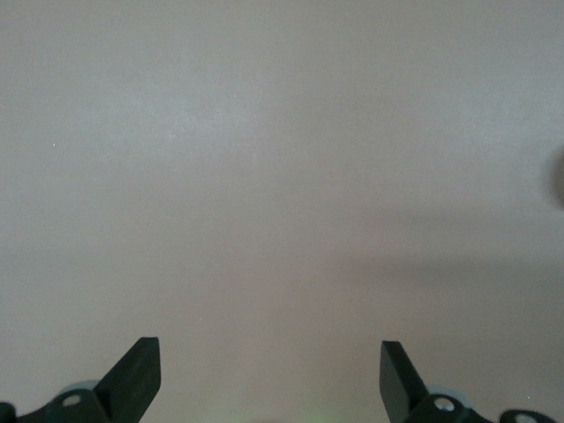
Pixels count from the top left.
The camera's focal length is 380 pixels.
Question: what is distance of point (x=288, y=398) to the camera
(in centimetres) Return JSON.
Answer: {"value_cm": 68.9}

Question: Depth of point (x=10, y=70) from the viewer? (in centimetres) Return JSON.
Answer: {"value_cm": 64.7}

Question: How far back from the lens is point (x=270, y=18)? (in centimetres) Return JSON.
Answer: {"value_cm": 60.9}

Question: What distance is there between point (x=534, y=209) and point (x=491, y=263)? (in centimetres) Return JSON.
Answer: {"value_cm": 11.5}

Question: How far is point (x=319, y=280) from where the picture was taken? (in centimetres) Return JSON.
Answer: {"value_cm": 65.7}

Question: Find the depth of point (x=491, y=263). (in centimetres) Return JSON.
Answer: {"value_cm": 63.3}

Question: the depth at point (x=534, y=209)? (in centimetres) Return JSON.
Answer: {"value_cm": 61.8}

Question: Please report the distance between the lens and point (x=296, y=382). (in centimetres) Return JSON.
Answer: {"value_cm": 68.4}

